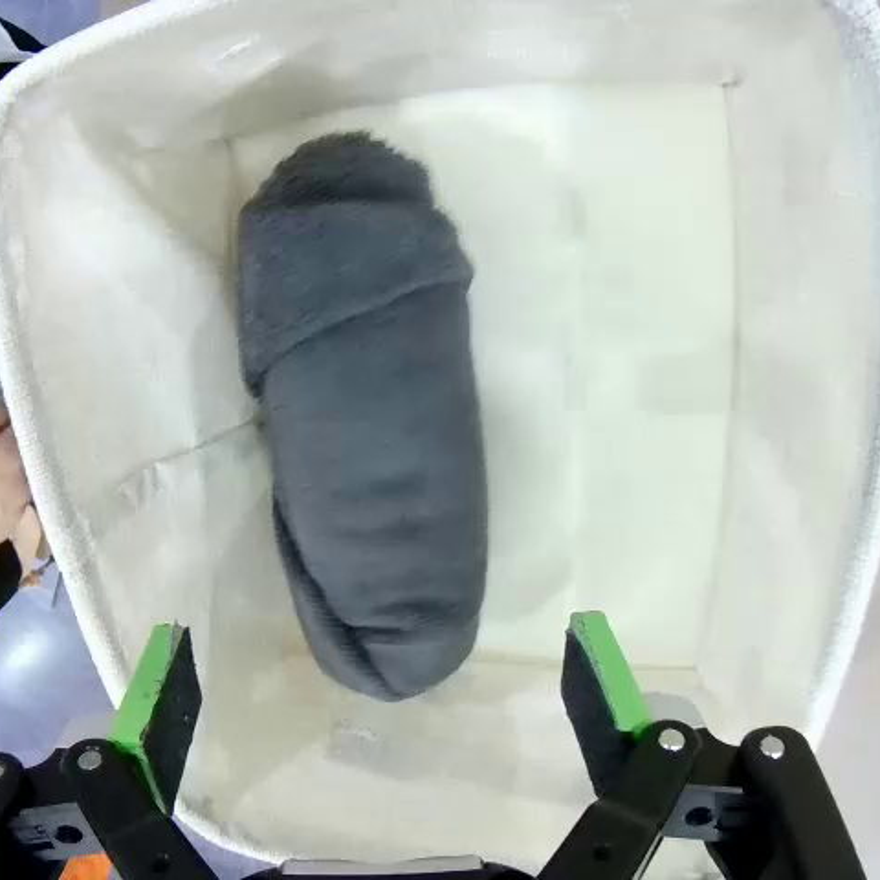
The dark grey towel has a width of 0.075 m.
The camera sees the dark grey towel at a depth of 0.216 m.
